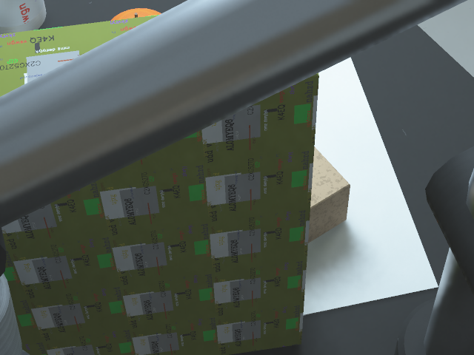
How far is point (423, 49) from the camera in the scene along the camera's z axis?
35.90 inches

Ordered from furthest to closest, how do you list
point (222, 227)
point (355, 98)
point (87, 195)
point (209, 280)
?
1. point (355, 98)
2. point (209, 280)
3. point (222, 227)
4. point (87, 195)

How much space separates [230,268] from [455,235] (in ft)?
0.48

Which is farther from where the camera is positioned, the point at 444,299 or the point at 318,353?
the point at 318,353

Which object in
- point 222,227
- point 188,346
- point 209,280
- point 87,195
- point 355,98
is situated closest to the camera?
point 87,195

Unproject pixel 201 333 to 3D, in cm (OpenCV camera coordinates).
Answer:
(-2.4, 10.6, 71.2)

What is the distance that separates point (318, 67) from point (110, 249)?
0.25 m

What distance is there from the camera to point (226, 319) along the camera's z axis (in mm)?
701

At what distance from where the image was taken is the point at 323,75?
2.938 feet

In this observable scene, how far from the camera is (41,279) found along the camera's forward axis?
62.5 centimetres

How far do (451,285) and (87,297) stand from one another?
22.1cm

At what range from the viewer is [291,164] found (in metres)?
0.57

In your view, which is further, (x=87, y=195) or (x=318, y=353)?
(x=318, y=353)

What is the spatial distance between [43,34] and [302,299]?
26.4 centimetres

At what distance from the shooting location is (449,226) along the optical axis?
1.896ft

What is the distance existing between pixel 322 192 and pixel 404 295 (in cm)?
9.7

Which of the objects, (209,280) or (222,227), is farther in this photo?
(209,280)

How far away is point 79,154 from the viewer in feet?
1.33

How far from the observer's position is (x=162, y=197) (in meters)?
0.58

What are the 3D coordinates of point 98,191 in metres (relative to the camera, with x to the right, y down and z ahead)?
(-0.074, 0.007, 0.562)

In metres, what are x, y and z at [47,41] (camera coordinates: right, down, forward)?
(-0.095, -0.069, 0.529)

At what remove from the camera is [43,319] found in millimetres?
664

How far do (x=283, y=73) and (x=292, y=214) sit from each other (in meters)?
0.22
